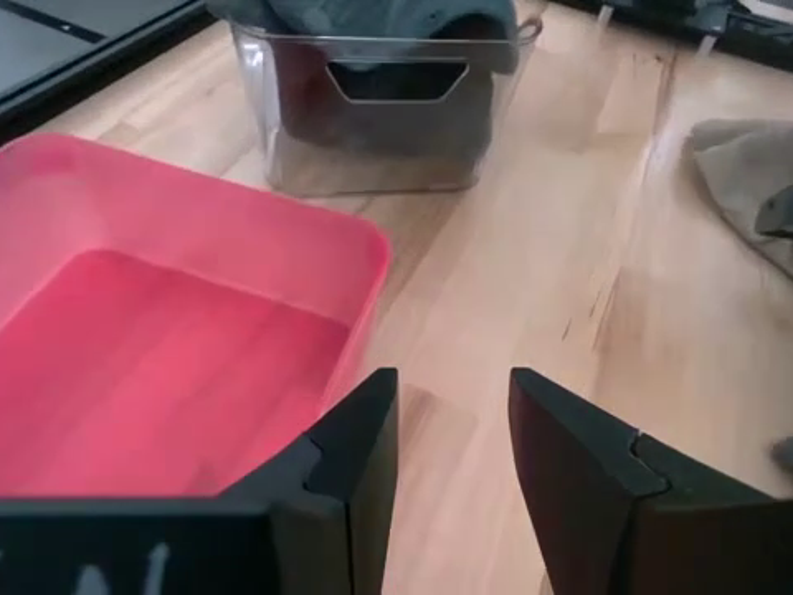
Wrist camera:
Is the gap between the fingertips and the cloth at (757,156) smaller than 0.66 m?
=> yes
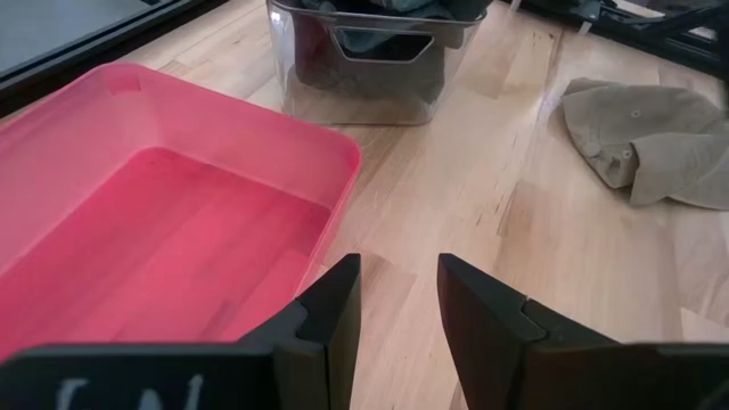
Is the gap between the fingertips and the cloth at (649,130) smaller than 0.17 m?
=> no
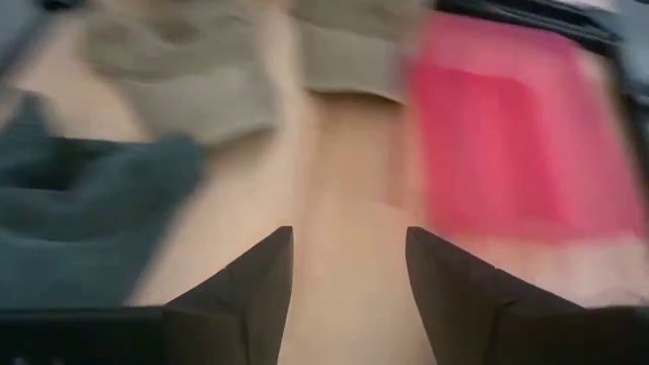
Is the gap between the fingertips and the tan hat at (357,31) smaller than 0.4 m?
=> yes
